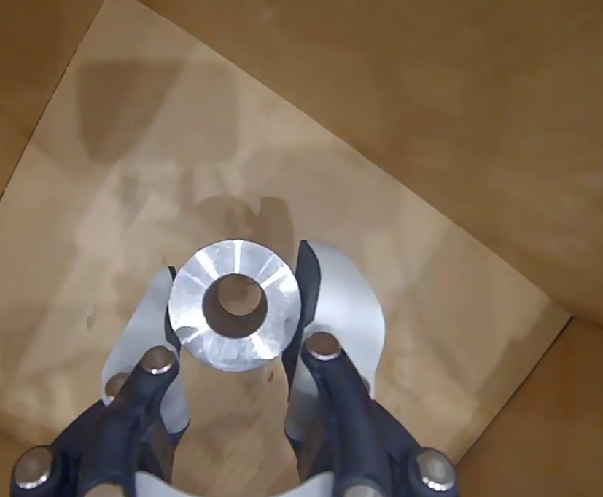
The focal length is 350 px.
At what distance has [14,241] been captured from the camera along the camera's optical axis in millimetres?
164

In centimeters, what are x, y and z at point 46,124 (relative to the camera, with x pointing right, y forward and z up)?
(-13.1, 16.3, 6.3)

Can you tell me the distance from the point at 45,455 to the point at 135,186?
13.6cm

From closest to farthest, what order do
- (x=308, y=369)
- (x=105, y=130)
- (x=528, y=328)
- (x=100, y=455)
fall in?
(x=100, y=455)
(x=308, y=369)
(x=105, y=130)
(x=528, y=328)

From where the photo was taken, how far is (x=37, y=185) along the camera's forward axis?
0.165 meters

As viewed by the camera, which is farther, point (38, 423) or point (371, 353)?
point (38, 423)

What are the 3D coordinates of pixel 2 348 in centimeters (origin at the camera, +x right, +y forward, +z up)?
(-16.2, 16.7, -5.5)

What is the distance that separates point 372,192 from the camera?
0.644 ft

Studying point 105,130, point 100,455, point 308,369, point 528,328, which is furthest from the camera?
point 528,328

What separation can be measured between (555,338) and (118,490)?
247 mm

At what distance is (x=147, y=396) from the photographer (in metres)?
0.076

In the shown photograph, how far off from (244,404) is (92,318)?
0.317ft

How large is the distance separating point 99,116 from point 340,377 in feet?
0.560

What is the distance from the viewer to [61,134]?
165mm

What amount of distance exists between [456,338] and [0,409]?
25.9 cm

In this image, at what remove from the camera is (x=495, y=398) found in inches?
8.69

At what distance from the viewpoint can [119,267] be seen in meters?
0.175

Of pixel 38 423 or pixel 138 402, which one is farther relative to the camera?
pixel 38 423

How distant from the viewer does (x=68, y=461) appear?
0.067m

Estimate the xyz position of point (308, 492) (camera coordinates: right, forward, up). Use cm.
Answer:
(0.1, 6.7, -4.7)

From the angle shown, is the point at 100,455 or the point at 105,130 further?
the point at 105,130

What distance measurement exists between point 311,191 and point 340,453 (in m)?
0.139

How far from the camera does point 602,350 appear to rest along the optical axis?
20.0cm
